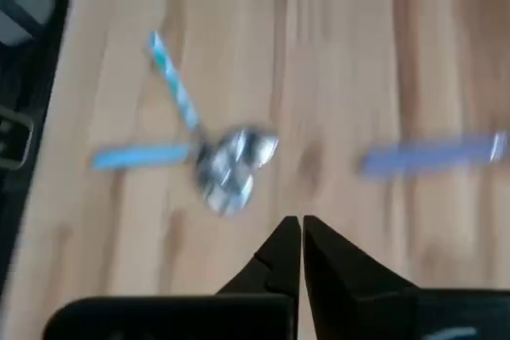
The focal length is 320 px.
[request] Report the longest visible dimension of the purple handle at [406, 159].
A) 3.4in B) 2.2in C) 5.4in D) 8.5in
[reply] A)
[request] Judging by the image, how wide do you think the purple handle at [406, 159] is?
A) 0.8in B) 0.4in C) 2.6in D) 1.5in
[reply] A)
